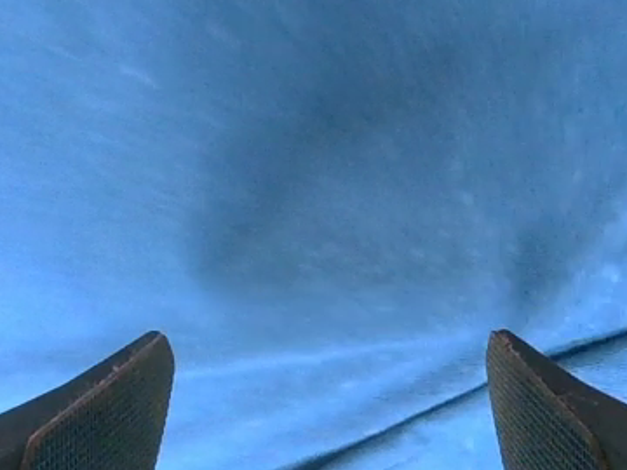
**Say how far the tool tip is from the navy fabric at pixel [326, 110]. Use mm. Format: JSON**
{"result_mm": 52}

